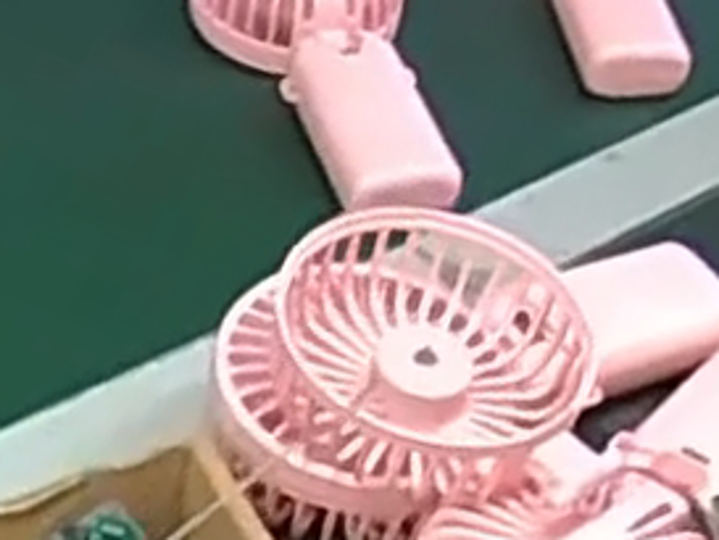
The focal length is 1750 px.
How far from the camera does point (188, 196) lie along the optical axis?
661 mm

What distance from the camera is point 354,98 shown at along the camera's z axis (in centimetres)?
66.1

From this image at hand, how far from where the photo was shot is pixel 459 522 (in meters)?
0.470

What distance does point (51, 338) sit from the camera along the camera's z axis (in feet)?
2.267

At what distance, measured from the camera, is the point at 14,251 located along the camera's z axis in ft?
2.217

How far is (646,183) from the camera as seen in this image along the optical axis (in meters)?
0.784

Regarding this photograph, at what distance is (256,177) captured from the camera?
0.669 metres

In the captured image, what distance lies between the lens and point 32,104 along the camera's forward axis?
656 millimetres
